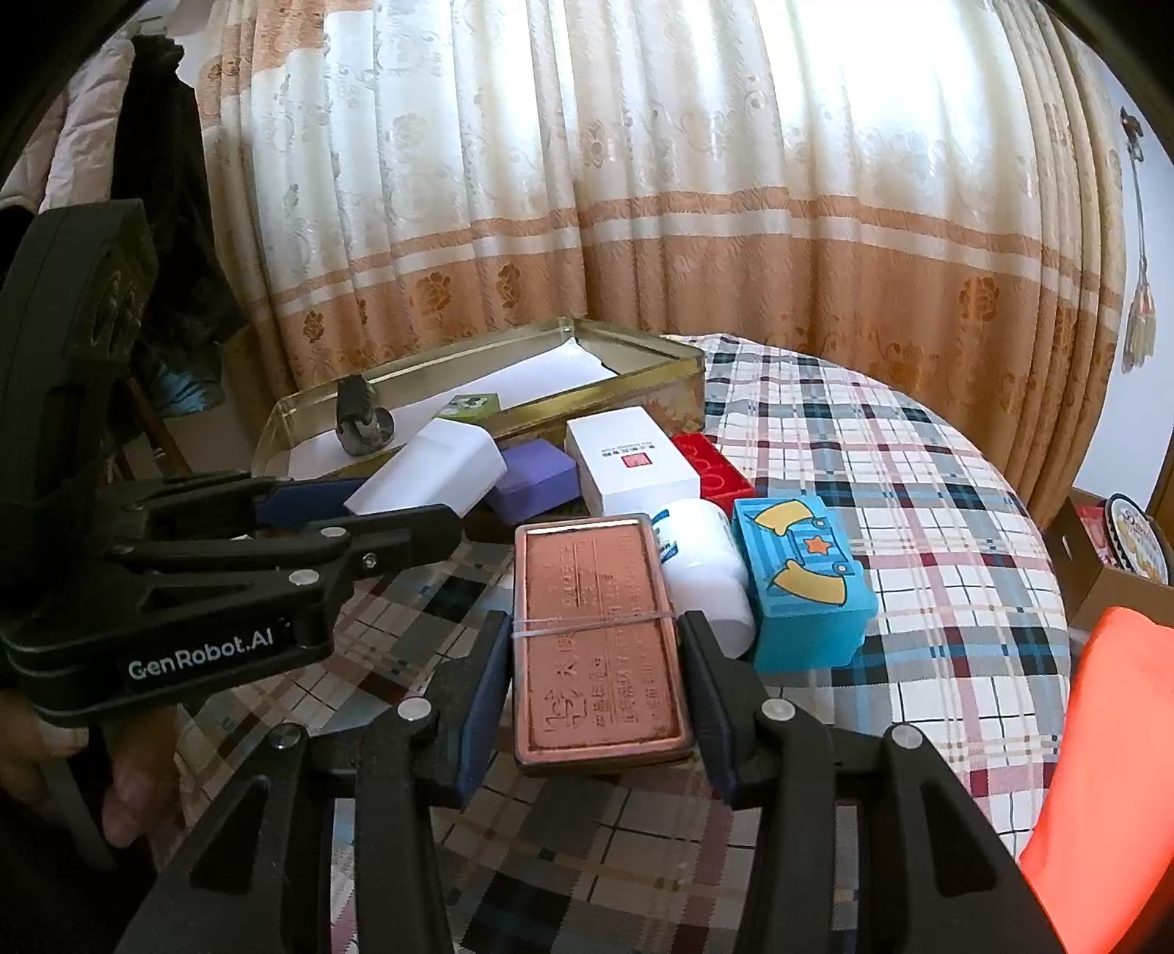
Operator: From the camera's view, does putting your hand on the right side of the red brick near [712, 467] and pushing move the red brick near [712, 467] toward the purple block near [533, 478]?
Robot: yes
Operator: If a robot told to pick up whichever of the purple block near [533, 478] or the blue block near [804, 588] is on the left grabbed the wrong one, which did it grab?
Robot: the blue block
